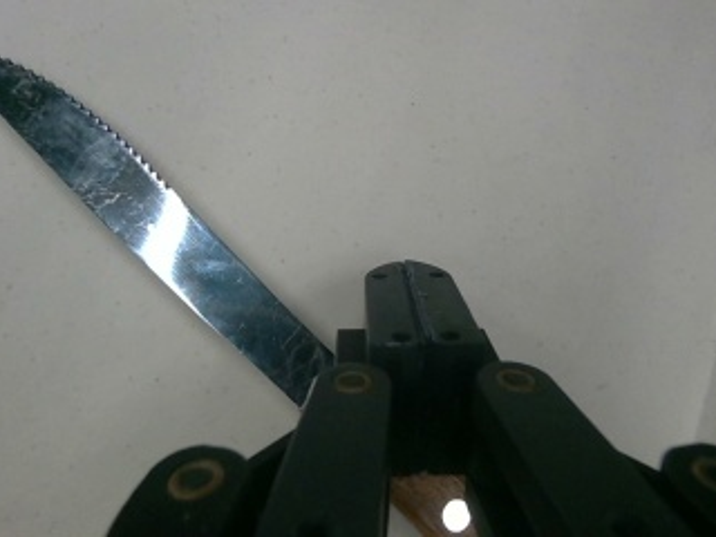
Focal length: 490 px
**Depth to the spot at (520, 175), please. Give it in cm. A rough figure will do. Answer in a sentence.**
The depth is 13 cm.

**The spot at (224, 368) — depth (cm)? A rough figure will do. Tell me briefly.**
Around 11 cm.

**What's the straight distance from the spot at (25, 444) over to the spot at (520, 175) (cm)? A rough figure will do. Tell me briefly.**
Approximately 13 cm.

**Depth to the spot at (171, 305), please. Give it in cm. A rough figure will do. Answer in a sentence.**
That's 11 cm.

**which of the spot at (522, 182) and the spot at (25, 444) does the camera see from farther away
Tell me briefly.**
The spot at (522, 182).

